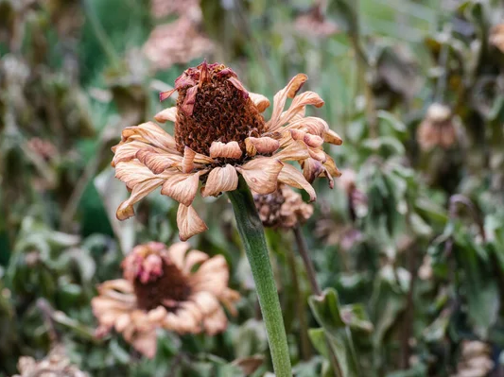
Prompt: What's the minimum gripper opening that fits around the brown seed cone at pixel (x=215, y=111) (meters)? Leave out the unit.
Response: 0.024

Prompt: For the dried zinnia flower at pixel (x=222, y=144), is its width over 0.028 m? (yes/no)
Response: Yes

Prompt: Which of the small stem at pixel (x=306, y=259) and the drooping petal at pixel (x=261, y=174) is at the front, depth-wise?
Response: drooping petal

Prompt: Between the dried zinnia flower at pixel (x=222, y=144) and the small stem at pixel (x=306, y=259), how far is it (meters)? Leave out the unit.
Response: 0.087

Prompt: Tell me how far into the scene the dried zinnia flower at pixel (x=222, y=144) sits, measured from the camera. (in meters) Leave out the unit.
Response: 0.280

